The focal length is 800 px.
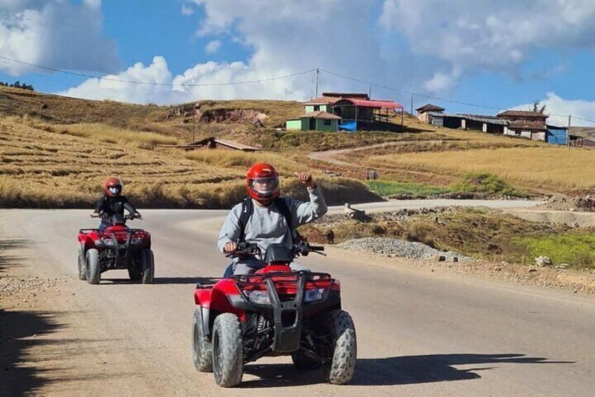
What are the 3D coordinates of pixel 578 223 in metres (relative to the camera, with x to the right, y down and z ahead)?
(15.54, 1.40, 44.50)

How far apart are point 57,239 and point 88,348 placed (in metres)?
15.9

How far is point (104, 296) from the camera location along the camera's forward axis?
42.6 ft

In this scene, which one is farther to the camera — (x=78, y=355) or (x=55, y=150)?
(x=55, y=150)

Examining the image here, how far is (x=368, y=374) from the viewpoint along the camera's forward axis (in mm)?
7559

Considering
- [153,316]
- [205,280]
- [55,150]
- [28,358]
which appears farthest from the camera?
[55,150]

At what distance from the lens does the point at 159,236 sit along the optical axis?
87.1ft

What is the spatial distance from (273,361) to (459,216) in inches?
1409

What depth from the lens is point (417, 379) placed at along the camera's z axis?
24.2 ft

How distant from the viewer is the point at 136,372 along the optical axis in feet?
25.3

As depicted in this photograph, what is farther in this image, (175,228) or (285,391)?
(175,228)

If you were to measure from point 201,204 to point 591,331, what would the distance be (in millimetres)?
41035

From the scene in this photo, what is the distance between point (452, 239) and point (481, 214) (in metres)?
12.5

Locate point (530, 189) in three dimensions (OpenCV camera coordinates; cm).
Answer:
(2298, -90, 7925)

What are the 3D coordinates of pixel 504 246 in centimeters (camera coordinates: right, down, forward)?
(847, 198, 3288)

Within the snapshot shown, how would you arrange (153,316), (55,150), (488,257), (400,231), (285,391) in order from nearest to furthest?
(285,391) < (153,316) < (488,257) < (400,231) < (55,150)

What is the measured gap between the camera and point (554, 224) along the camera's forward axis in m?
43.5

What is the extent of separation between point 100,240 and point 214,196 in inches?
1476

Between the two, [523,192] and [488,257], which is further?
[523,192]

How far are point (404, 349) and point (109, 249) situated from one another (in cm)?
713

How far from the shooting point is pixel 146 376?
24.7ft

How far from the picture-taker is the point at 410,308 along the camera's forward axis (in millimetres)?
12312

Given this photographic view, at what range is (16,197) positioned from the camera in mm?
42344
